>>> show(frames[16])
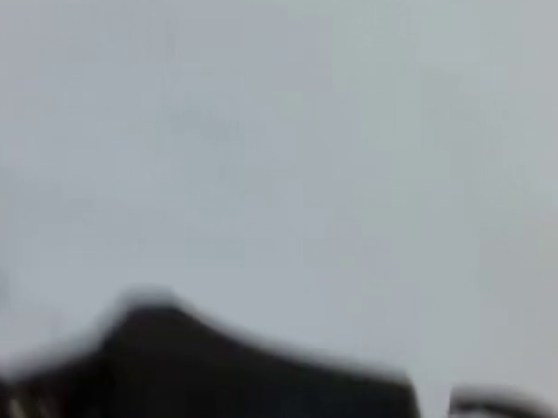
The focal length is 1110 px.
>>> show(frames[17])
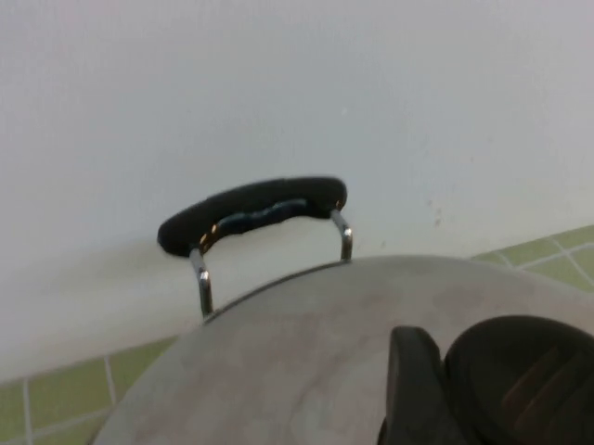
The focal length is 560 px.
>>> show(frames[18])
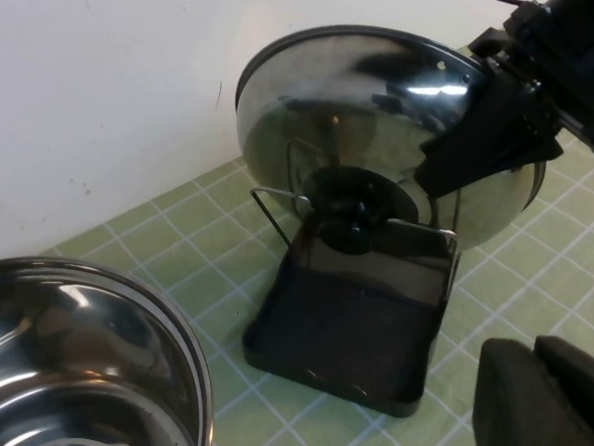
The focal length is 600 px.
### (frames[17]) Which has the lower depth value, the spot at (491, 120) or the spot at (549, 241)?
The spot at (491, 120).

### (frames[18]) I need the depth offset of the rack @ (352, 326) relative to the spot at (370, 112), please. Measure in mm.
Roughly 160 mm.

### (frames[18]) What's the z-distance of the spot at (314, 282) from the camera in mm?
Roughly 567 mm.

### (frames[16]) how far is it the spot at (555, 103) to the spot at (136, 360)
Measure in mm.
Roughly 408 mm.

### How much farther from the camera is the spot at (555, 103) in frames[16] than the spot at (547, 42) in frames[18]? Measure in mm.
278 mm.

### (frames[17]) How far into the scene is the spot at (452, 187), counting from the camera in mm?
Roughly 425 mm.

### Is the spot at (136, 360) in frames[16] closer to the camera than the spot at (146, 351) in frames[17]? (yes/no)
Yes.

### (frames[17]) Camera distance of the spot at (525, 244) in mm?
Roughly 518 mm.

